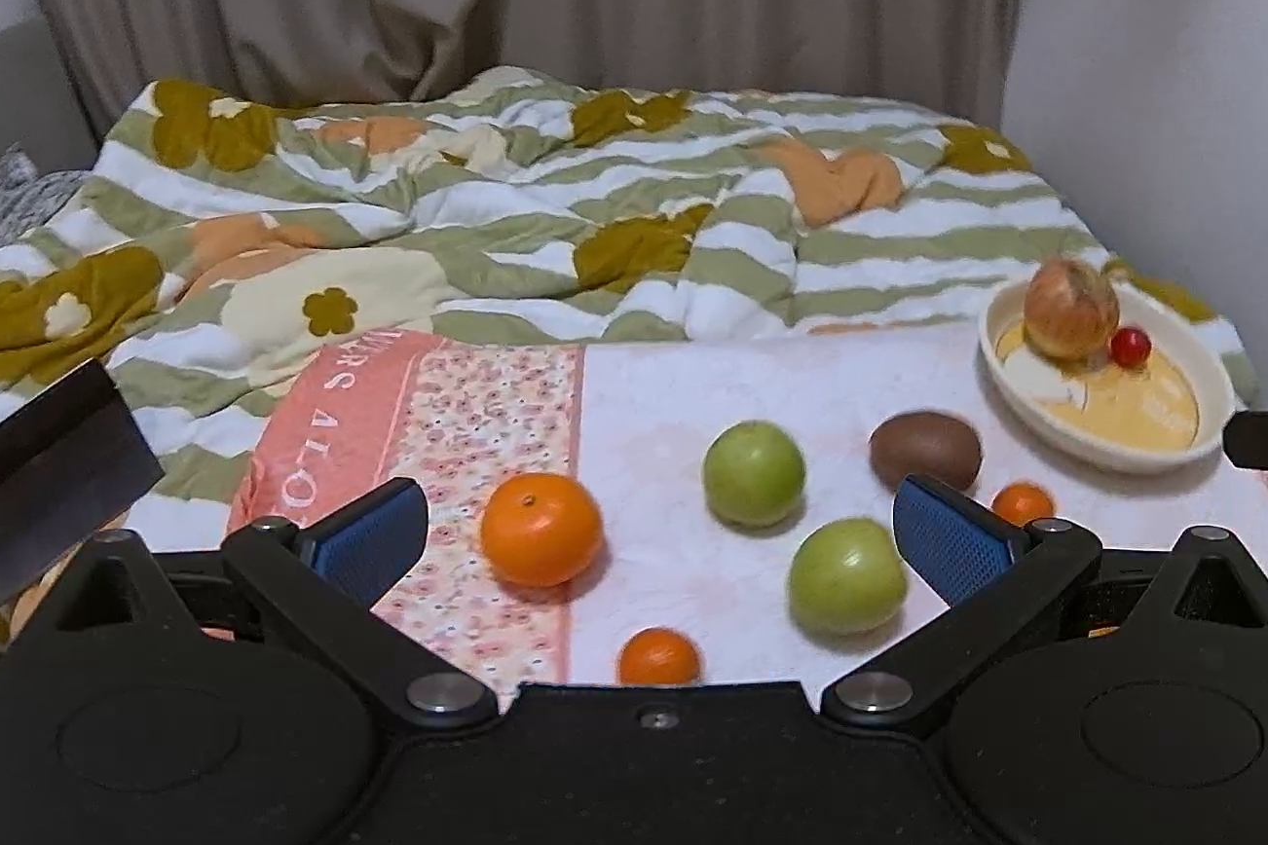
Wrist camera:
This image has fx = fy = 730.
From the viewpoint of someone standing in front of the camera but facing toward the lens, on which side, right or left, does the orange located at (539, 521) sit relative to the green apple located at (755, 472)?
right
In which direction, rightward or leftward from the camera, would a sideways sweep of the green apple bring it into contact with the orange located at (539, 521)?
leftward
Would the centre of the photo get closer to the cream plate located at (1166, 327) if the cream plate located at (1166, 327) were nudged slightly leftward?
yes
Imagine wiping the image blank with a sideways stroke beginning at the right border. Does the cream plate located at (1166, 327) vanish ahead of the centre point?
yes
